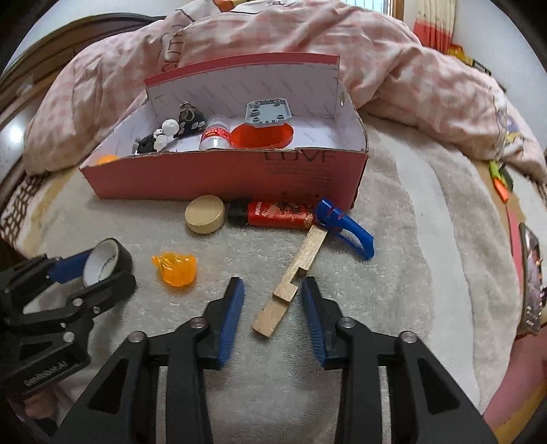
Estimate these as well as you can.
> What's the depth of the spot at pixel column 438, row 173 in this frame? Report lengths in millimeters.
That's 167 millimeters.
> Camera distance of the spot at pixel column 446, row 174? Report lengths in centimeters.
I'd say 16.2 centimeters.
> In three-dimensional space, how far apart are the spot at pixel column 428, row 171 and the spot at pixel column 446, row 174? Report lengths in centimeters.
2.2 centimeters or so.
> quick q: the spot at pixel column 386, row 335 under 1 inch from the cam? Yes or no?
no
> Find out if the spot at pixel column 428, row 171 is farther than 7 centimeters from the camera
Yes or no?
yes
